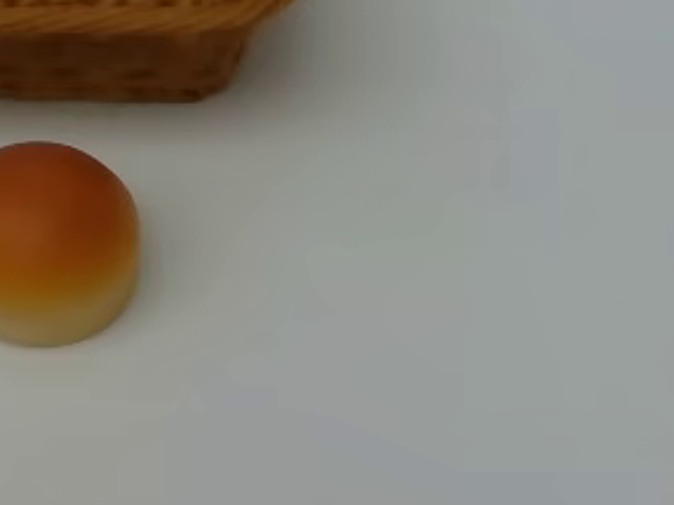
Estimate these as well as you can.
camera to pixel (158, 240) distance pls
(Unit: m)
0.495 m
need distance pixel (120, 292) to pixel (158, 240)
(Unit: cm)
4.1 cm
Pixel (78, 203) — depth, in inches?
17.3 in
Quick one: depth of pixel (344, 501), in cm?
42.9 cm
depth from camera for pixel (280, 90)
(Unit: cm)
54.8 cm
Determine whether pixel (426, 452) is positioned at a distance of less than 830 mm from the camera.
Yes
